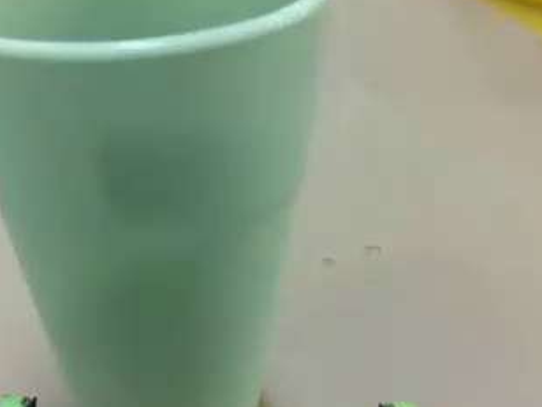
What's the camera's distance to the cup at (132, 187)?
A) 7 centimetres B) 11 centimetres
B
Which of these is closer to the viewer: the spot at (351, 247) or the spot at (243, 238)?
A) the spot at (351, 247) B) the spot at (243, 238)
B
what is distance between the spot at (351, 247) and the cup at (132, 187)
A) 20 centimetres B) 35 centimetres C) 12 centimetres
A
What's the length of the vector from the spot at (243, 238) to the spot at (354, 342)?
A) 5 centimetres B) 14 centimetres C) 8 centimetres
B
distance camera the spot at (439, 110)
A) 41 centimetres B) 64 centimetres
A
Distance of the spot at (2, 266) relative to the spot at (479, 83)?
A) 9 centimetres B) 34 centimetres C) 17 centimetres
B
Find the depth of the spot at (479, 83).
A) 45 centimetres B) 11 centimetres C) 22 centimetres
A
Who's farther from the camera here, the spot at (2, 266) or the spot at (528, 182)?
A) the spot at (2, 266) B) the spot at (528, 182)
B
